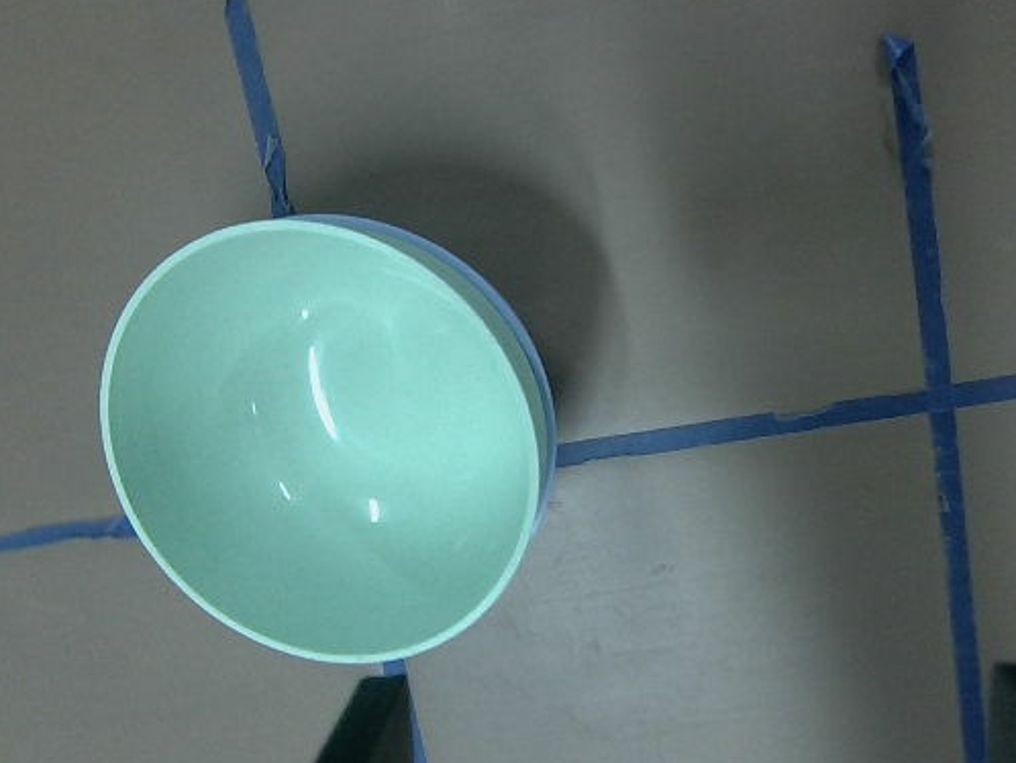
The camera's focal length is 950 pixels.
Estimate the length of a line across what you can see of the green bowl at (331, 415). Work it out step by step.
Actual size ≈ 15.0 cm
Opposite edges: (237, 629), (409, 233)
Size in the image = √((409 - 237)² + (629 - 233)²) = 432 px
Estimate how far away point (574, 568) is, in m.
0.405
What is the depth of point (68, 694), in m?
0.430
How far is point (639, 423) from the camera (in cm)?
39.1
